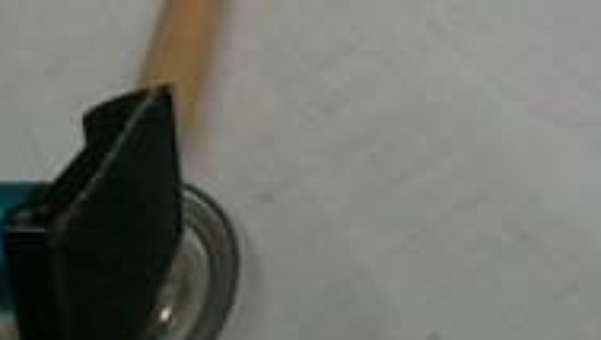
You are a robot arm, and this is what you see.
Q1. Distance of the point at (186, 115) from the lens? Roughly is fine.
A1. Depth: 9 inches.

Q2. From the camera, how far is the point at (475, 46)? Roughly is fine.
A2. Somewhere near 10 inches.

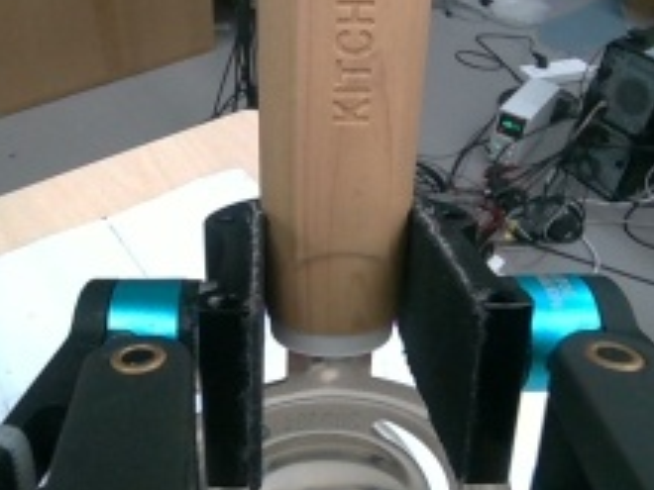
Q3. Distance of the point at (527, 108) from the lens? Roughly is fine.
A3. Depth: 65 inches.

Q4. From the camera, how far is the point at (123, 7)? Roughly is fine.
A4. Somewhere near 72 inches.

